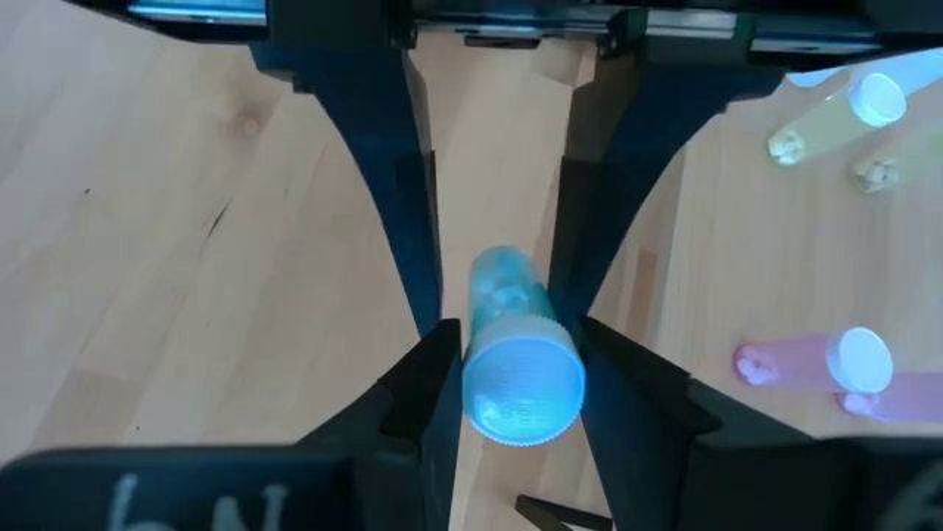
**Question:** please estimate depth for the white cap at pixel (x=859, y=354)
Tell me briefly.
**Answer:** 198mm from the camera.

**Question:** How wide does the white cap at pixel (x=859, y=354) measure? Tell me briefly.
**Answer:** 27mm wide.

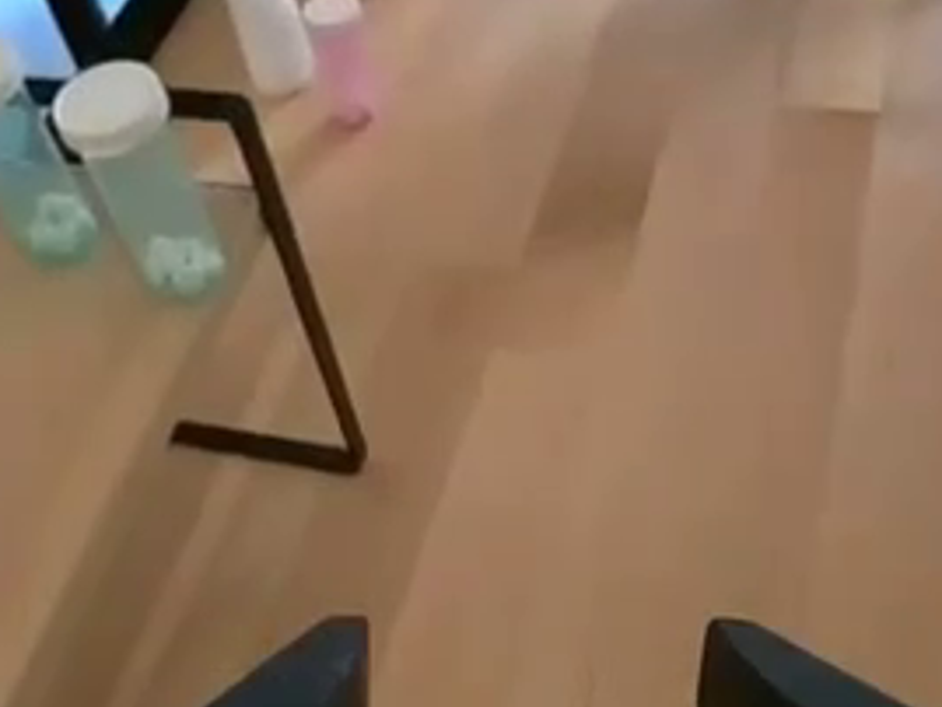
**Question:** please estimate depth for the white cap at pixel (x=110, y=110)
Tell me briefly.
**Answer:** 271mm from the camera.

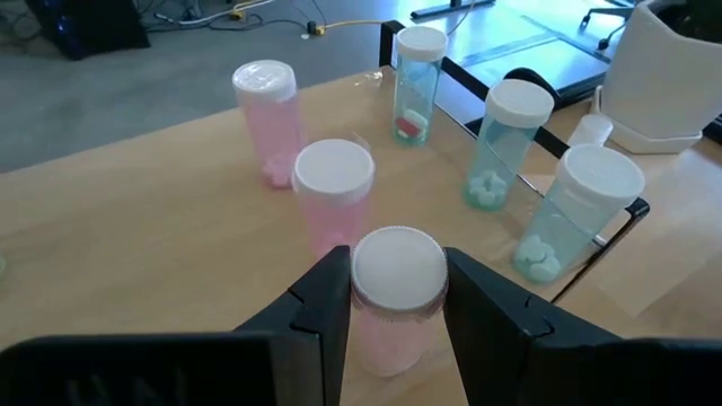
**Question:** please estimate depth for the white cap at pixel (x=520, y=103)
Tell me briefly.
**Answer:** 151mm from the camera.

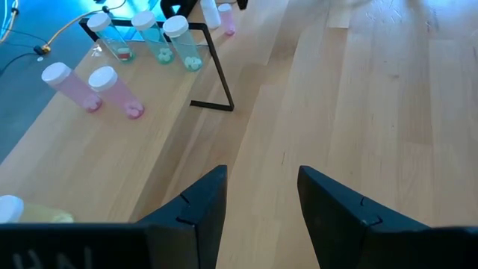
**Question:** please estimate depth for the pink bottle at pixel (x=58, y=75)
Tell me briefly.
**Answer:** 253mm from the camera.

